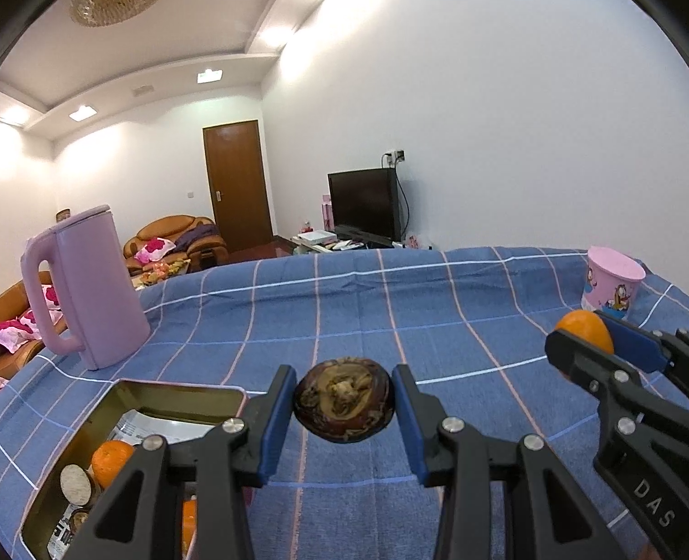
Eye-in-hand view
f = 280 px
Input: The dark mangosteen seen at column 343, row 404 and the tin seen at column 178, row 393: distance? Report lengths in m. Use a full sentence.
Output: The segment joining the dark mangosteen seen at column 343, row 404 and the tin seen at column 178, row 393 has a length of 0.164 m.
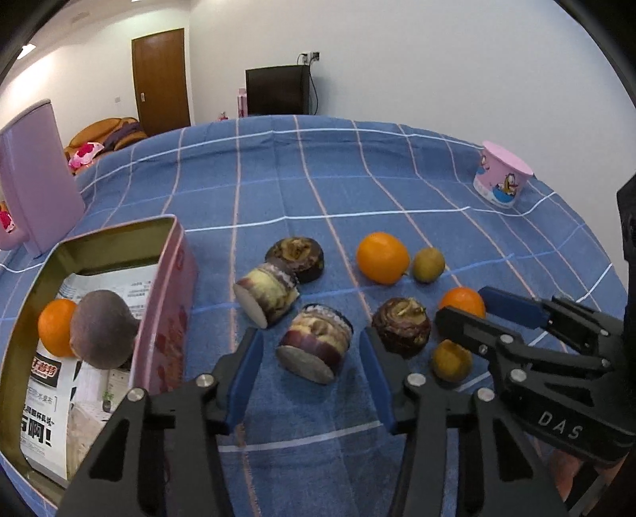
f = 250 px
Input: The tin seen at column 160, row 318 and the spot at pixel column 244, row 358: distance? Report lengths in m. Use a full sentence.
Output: The segment joining the tin seen at column 160, row 318 and the spot at pixel column 244, row 358 has a length of 0.053 m.
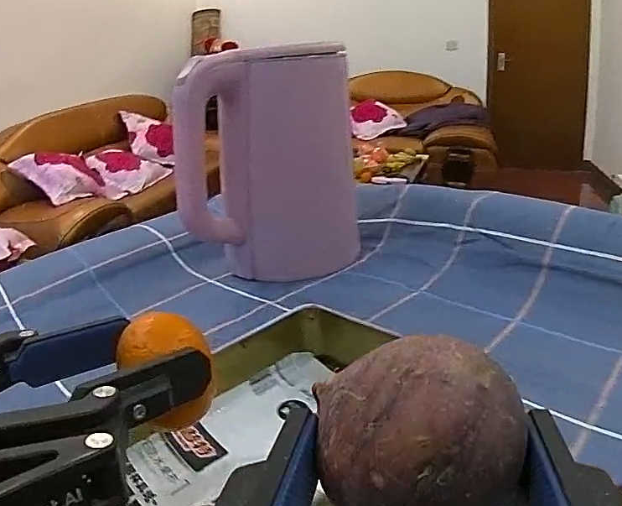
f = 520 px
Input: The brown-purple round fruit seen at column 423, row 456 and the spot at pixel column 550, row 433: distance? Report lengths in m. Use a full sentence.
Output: The segment joining the brown-purple round fruit seen at column 423, row 456 and the spot at pixel column 550, row 433 has a length of 0.028 m.
